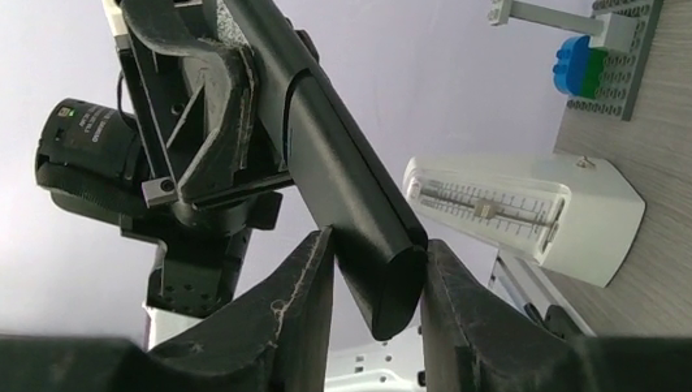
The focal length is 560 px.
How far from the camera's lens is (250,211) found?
1.154 feet

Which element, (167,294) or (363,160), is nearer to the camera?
(363,160)

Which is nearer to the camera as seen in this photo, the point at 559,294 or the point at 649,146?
the point at 649,146

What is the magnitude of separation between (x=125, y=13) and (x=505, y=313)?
0.225 meters

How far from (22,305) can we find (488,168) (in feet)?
2.280

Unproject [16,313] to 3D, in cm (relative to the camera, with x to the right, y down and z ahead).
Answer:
(-46.5, 16.6, 83.3)

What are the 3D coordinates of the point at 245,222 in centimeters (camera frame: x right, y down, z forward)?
(-6.2, 1.6, 35.9)

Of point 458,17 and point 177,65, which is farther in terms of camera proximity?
point 458,17

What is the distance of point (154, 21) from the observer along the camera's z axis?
0.810 feet

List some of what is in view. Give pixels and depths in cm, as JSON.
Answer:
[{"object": "white metronome", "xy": [523, 210], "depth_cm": 49.1}]

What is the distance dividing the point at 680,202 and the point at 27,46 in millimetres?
746

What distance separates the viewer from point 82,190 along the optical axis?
1.064 feet

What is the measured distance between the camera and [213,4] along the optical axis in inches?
8.10

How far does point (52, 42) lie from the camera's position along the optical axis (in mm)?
720

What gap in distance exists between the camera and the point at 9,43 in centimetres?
72.1

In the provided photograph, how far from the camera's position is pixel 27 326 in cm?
83.9

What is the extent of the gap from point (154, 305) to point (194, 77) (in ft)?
0.713

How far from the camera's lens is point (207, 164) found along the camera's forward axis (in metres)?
0.218
